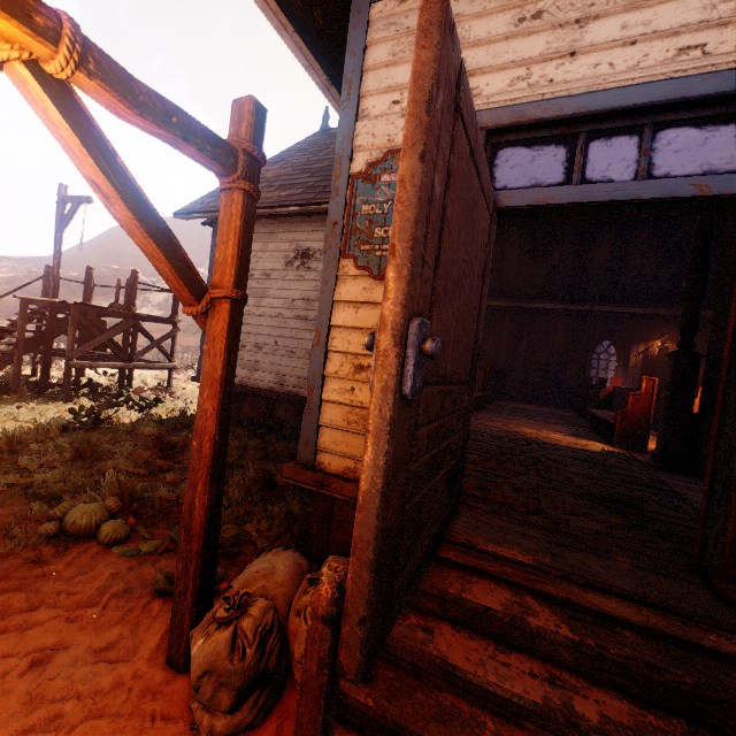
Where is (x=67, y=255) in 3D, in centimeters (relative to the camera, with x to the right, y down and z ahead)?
(-4949, -1845, 6056)

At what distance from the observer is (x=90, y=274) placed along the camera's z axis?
10531mm

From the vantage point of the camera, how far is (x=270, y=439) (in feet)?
24.8

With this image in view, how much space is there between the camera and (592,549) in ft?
7.48

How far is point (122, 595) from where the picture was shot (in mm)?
2779

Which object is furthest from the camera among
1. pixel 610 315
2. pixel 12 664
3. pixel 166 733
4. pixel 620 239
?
pixel 610 315

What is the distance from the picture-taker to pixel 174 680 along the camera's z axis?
7.04 feet

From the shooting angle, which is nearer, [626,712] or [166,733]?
[626,712]

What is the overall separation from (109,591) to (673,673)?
3489 millimetres

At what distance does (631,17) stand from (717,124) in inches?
34.0

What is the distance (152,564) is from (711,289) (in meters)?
16.8

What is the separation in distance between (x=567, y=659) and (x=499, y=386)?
543 inches

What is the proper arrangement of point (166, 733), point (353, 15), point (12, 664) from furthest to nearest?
point (353, 15) > point (12, 664) > point (166, 733)

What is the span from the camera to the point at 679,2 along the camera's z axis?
2215 millimetres

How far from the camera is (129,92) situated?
1.54 metres

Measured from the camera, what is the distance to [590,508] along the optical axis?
3113 mm

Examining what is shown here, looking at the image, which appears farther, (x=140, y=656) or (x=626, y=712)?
(x=140, y=656)

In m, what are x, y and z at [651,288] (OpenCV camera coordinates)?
(10.22, -2.88, 13.27)

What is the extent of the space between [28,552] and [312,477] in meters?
2.50

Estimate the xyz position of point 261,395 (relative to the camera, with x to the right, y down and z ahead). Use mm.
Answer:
(-2421, 615, 8375)

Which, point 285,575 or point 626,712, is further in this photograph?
point 285,575

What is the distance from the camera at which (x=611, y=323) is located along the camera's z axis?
46.3ft

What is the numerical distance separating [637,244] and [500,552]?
1432 cm
